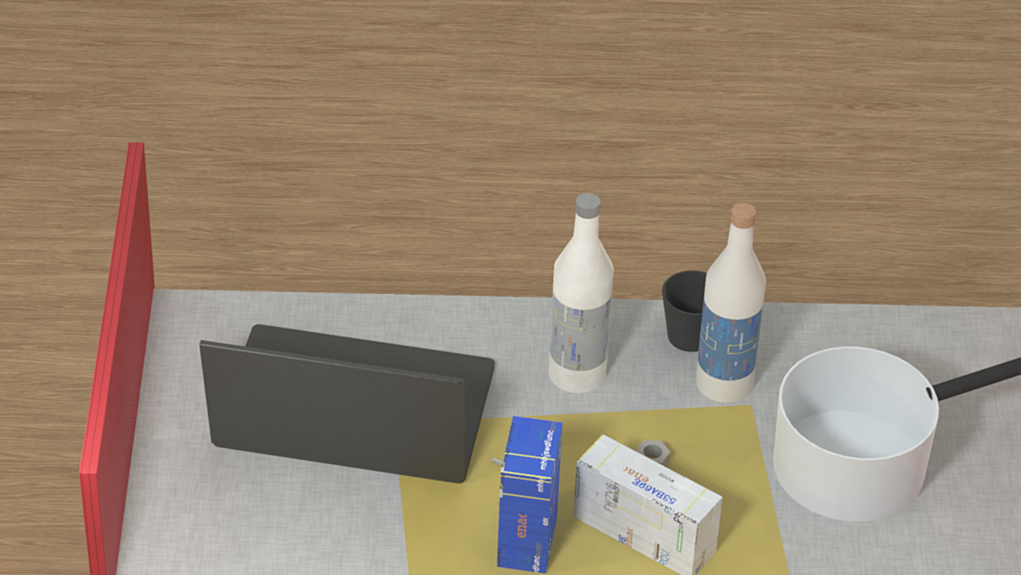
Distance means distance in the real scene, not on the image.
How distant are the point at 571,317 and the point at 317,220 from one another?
1.311 metres

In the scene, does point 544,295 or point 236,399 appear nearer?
point 236,399

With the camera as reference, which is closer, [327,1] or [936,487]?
[936,487]

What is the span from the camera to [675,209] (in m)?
4.976

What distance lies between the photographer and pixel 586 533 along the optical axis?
141.70 inches

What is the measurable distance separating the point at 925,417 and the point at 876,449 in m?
0.084

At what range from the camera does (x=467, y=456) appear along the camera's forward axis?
12.049 feet

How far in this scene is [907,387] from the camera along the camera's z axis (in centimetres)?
369.0

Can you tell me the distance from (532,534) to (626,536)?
0.138 metres

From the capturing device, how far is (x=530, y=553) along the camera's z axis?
11.570 ft

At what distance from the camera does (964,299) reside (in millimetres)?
4831

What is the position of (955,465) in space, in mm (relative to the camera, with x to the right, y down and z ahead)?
(571, 229, 3703)

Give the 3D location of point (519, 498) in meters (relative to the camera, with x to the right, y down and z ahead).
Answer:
(0.011, 0.253, 3.463)

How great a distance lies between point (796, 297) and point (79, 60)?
138.5 centimetres

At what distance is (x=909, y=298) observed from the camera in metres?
4.828

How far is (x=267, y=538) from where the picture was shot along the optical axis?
3.578 metres

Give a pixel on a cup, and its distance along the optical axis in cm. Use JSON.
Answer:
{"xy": [684, 308], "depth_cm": 386.8}

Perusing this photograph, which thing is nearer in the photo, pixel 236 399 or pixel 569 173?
pixel 236 399
